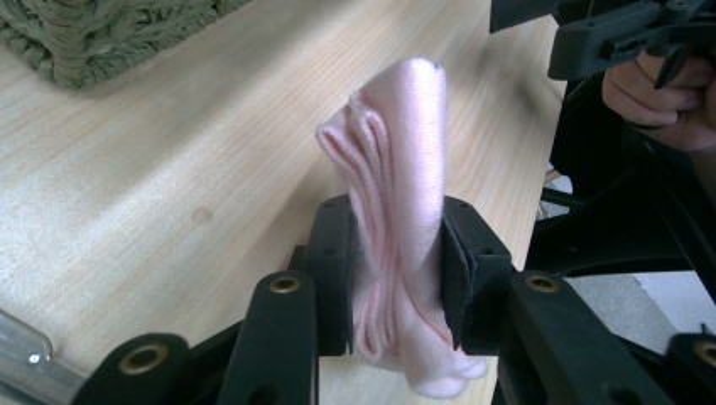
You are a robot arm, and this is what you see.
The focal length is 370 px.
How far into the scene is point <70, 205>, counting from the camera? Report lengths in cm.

9.6 cm

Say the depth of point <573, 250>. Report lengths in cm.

40.0 cm

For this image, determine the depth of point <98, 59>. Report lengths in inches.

3.9 in

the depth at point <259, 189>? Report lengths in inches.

5.1 in

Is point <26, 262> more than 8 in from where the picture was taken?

no

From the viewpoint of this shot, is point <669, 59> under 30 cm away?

yes

